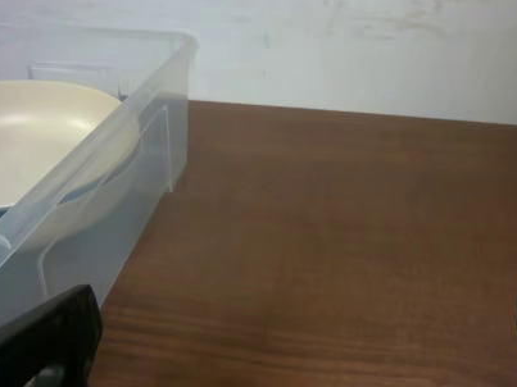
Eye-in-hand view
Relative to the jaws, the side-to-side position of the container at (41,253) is 12cm to the left.
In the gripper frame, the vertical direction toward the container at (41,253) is down.
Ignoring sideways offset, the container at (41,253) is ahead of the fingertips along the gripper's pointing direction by 9cm.
